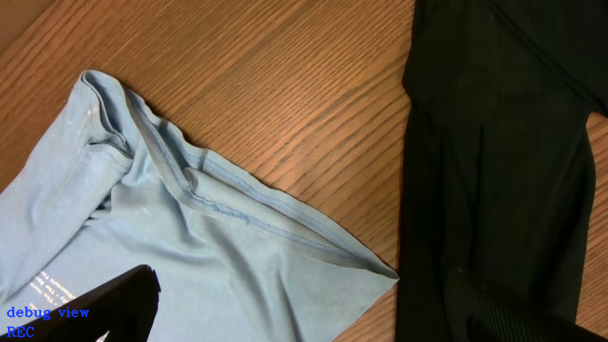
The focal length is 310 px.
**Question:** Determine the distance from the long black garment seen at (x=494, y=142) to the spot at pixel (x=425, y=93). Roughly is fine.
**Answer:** 3 inches

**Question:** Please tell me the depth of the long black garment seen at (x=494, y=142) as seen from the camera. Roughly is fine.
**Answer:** 10 inches

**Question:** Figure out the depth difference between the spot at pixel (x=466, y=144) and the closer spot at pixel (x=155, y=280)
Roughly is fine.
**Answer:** 6 inches

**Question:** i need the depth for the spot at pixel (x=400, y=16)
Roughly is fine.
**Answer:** 10 inches

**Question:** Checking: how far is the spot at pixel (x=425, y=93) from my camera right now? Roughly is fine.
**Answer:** 10 inches

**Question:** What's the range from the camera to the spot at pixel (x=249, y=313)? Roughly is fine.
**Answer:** 11 inches

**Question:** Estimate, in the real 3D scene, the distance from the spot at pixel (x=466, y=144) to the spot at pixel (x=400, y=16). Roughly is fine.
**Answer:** 5 inches

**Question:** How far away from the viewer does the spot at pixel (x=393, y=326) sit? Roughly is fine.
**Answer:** 11 inches

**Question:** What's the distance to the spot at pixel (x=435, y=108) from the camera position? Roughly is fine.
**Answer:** 10 inches

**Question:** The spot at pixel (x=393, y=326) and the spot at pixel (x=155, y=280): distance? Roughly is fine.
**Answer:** 9 inches

